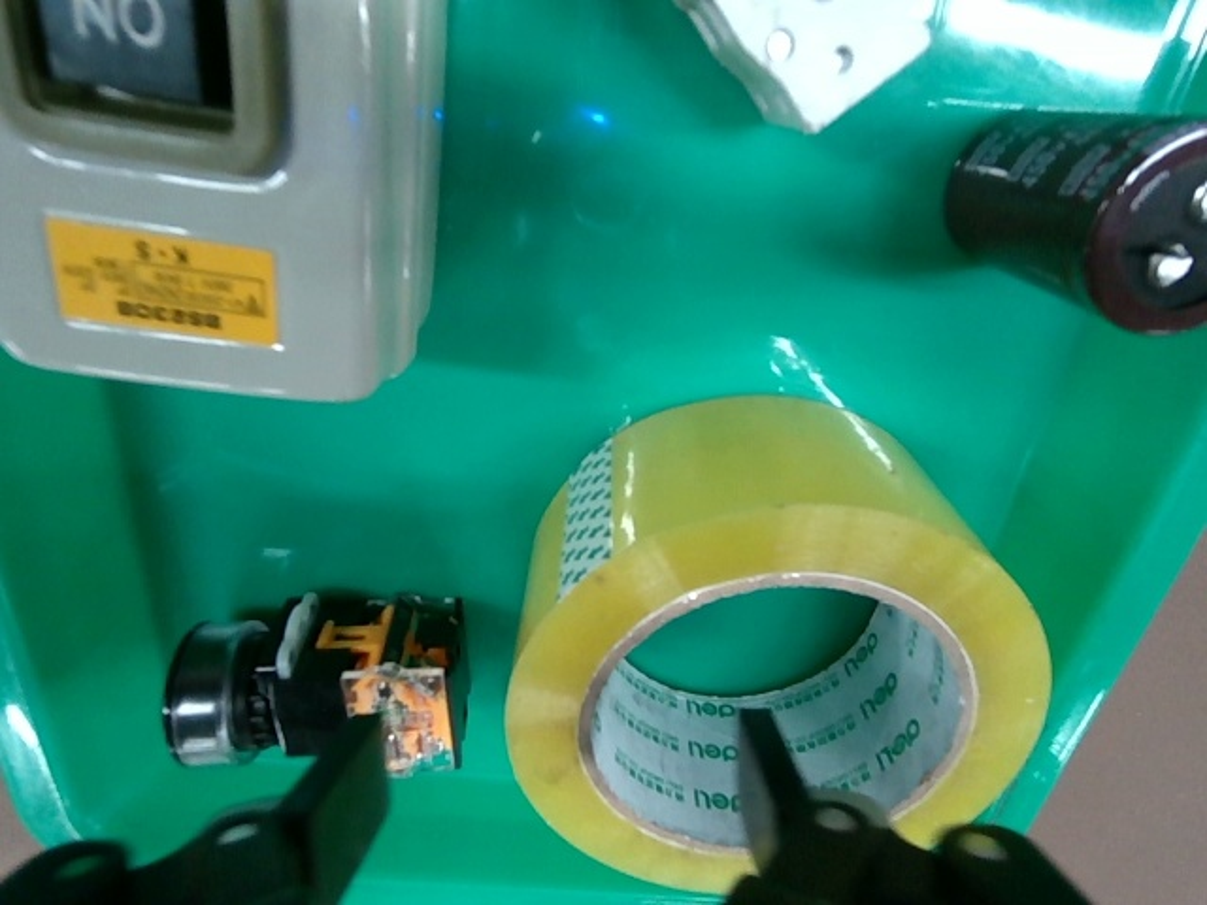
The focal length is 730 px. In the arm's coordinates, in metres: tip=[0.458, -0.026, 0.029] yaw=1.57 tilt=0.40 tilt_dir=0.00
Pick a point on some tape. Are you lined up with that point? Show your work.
Tape: at (727, 498)
Spot straight below the gripper: (563, 736)
Error right in the picture ≈ 0.033 m
Error up in the picture ≈ 0.063 m
Picture right, in the arm's axes = (cos(yaw), sin(yaw)) = (cos(1.57), sin(1.57)) = (0.001, 1.000)
Picture up, in the arm's axes = (-sin(yaw), cos(yaw)) = (-1.000, 0.001)
Move = error right * picture right + error up * picture up = 0.033 * (0.001, 1.000) + 0.063 * (-1.000, 0.001) = (-0.063, 0.033) m
Target = tip + move = (0.458, -0.026) + (-0.063, 0.033) = (0.395, 0.007) m
Distance to move = sqrt((-0.063)^2 + 0.033^2) = 0.071 m
Lined up (within 0.02 m)? 0.071 >= 0.02, so no
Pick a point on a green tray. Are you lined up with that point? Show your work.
Green tray: at (655, 249)
Spot straight below the gripper: (563, 736)
Error right in the picture ≈ 0.022 m
Error up in the picture ≈ 0.099 m
Picture right, in the arm's axes = (cos(yaw), sin(yaw)) = (cos(1.57), sin(1.57)) = (0.001, 1.000)
Picture up, in the arm's axes = (-sin(yaw), cos(yaw)) = (-1.000, 0.001)
Move = error right * picture right + error up * picture up = 0.022 * (0.001, 1.000) + 0.099 * (-1.000, 0.001) = (-0.099, 0.022) m
Target = tip + move = (0.458, -0.026) + (-0.099, 0.022) = (0.359, -0.004) m
Distance to move = sqrt((-0.099)^2 + 0.022^2) = 0.101 m
Lined up (within 0.02 m)? 0.101 >= 0.02, so no
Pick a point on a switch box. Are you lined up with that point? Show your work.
Switch box: at (219, 164)
Spot straight below the gripper: (563, 736)
Error right in the picture ≈ -0.038 m
Error up in the picture ≈ 0.123 m
Picture right, in the arm's axes = (cos(yaw), sin(yaw)) = (cos(1.57), sin(1.57)) = (0.001, 1.000)
Picture up, in the arm's axes = (-sin(yaw), cos(yaw)) = (-1.000, 0.001)
Move = error right * picture right + error up * picture up = -0.038 * (0.001, 1.000) + 0.123 * (-1.000, 0.001) = (-0.123, -0.038) m
Target = tip + move = (0.458, -0.026) + (-0.123, -0.038) = (0.335, -0.064) m
Distance to move = sqrt((-0.123)^2 + (-0.038)^2) = 0.129 m
Lined up (within 0.02 m)? 0.129 >= 0.02, so no
